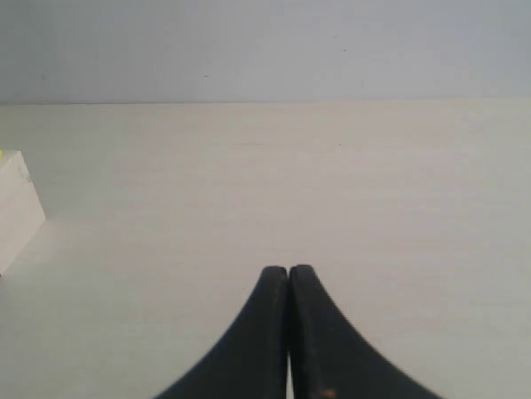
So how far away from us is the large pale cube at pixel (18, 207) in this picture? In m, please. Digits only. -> 0.402
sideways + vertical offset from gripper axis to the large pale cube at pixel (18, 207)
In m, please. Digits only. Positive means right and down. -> (-0.239, 0.092)
